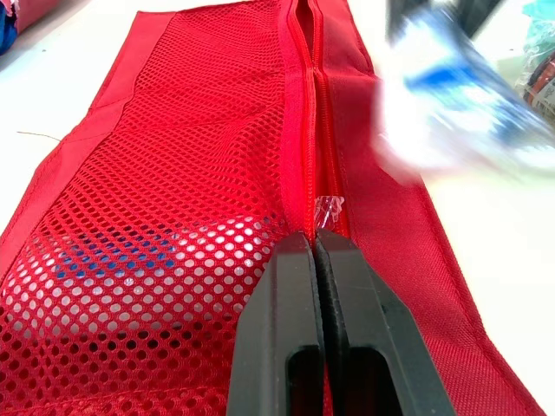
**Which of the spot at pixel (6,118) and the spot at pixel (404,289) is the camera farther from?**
the spot at pixel (6,118)

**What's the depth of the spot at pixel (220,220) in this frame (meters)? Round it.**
roughly 0.11 metres

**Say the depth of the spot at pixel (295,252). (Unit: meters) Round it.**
roughly 0.08 metres

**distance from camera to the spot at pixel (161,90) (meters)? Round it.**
roughly 0.20 metres

